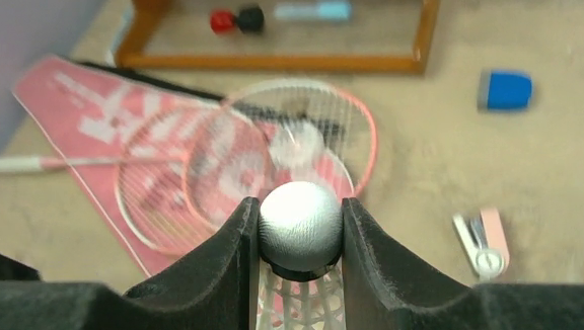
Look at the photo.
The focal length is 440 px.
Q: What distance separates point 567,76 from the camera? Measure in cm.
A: about 46.2 cm
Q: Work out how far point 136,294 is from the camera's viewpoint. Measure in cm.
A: about 7.3 cm
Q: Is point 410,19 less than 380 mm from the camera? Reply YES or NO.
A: NO
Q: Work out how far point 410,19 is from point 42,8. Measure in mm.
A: about 670 mm
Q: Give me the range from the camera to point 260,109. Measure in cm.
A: about 58.4 cm
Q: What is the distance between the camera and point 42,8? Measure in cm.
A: about 81.8 cm
